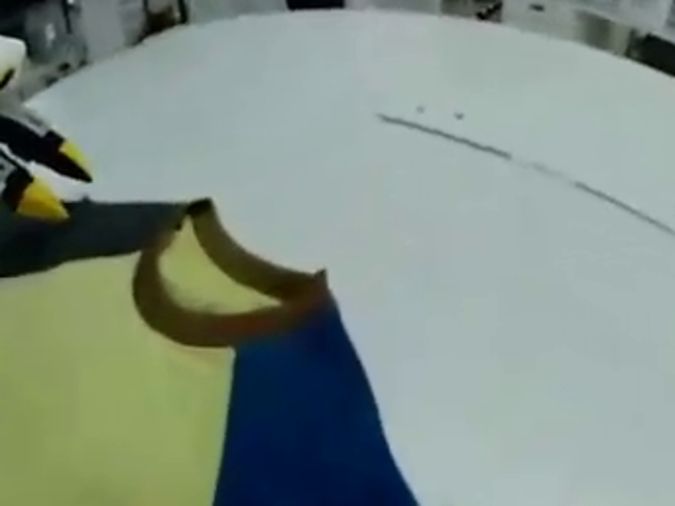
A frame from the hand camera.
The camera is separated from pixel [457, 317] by 6.9 in.
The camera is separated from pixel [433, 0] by 100.9 in.
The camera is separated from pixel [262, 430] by 5.5 in.
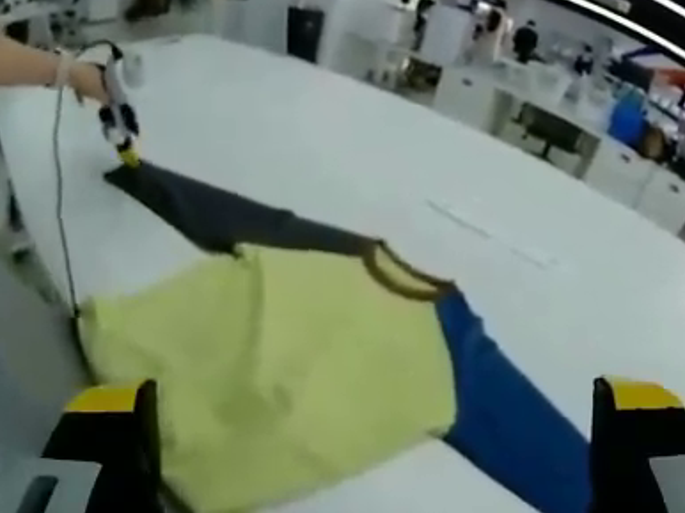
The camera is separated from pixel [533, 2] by 240.0 in.
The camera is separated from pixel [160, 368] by 12.7 in.
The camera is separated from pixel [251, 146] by 28.3 in.
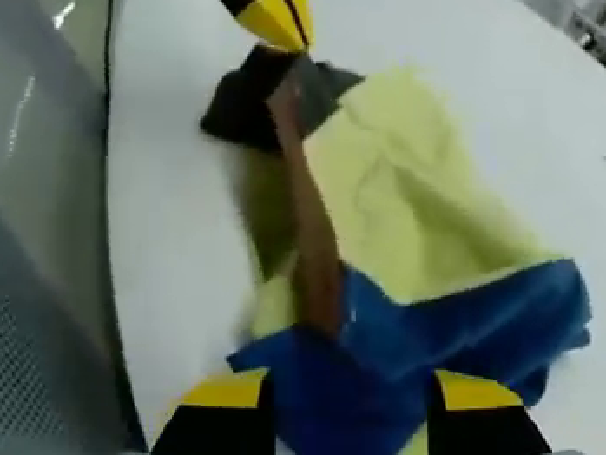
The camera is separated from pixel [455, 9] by 24.3 in.
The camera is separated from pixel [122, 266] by 7.7 in.
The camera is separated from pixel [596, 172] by 13.8 in.
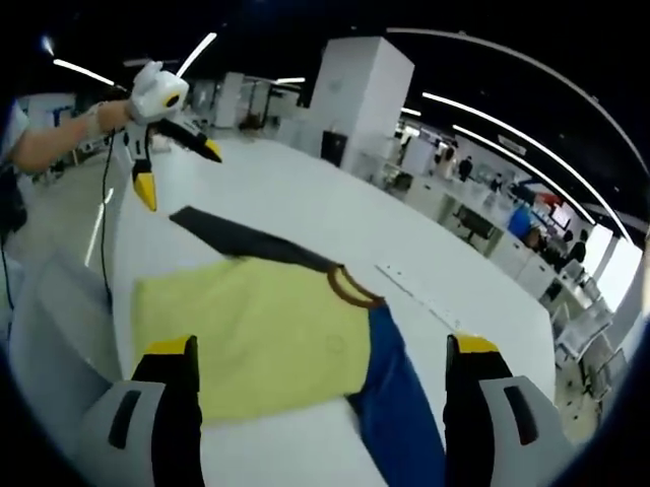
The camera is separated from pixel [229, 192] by 26.9 in.
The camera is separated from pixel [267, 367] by 10.0 in.
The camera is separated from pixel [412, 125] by 247.9 in.
